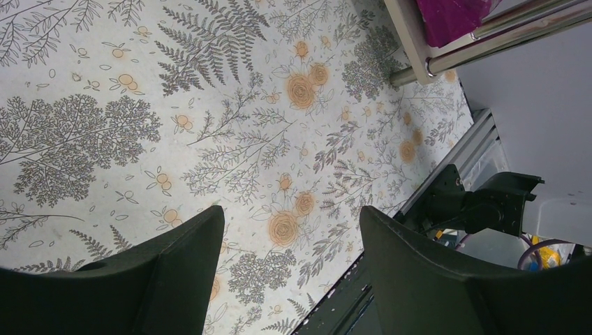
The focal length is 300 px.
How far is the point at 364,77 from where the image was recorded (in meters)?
0.448

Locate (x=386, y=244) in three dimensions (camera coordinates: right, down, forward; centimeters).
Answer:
(3.2, 2.6, 10.7)

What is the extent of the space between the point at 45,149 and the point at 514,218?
51.2cm

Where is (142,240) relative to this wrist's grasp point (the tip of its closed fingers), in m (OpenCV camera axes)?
(-0.140, 0.045, 0.123)

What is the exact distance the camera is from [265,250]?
1.118 ft

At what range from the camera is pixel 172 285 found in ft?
0.282

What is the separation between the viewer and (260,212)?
1.115 ft

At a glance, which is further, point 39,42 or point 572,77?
point 572,77

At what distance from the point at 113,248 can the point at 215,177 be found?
11.1 cm

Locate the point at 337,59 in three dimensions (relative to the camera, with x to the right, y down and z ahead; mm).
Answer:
(56, -156, 420)

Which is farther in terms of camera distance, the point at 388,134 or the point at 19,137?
the point at 388,134

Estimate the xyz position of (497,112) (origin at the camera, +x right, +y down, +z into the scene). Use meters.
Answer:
(0.446, -0.130, 0.663)

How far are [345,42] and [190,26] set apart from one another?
0.221 m

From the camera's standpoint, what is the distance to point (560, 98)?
0.571m

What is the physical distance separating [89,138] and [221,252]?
0.161 metres

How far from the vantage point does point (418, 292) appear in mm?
80

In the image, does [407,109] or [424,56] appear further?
[407,109]

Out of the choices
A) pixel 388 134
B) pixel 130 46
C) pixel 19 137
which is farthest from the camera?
pixel 388 134

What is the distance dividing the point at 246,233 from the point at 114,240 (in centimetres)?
12.6

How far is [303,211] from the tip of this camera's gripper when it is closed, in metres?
0.225

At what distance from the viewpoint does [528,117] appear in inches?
24.61

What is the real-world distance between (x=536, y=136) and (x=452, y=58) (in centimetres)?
39.1

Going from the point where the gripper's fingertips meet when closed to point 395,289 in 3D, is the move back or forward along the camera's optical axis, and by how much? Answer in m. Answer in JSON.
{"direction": "back", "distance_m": 0.051}

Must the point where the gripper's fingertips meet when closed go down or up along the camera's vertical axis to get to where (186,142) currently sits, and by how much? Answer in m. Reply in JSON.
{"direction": "up", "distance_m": 0.047}

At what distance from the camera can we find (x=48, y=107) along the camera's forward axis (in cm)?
24.0

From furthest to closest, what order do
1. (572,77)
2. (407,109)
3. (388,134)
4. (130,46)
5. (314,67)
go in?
(572,77), (407,109), (388,134), (314,67), (130,46)

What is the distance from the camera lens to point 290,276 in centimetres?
35.7
